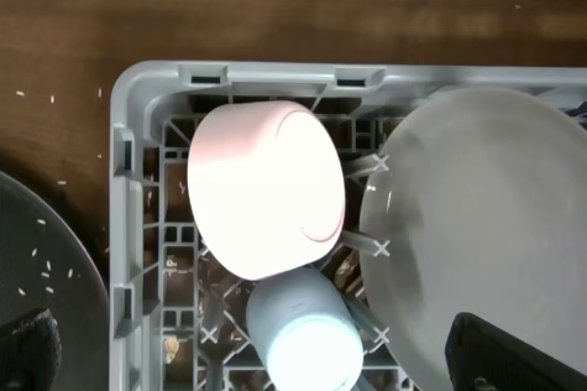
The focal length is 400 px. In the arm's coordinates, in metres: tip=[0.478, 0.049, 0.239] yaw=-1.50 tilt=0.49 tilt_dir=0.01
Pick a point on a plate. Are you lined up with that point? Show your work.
Plate: pixel (502, 206)
Spot straight below the gripper: (241, 260)
Offset right in the picture: about 0.140 m
Offset up in the picture: about 0.032 m
Picture right, in the arm's axes = (cos(yaw), sin(yaw)) = (cos(-1.50), sin(-1.50)) = (0.071, -0.997)
Picture up, in the arm's axes = (-sin(yaw), cos(yaw)) = (0.997, 0.071)
Move = offset right * picture right + offset up * picture up = 0.140 * (0.071, -0.997) + 0.032 * (0.997, 0.071) = (0.042, -0.137) m
Goal = tip + move = (0.478, 0.049) + (0.042, -0.137) = (0.520, -0.088) m
Length of the move = sqrt(0.042^2 + (-0.137)^2) = 0.143 m
Lined up (within 0.02 m)? 0.143 >= 0.02, so no
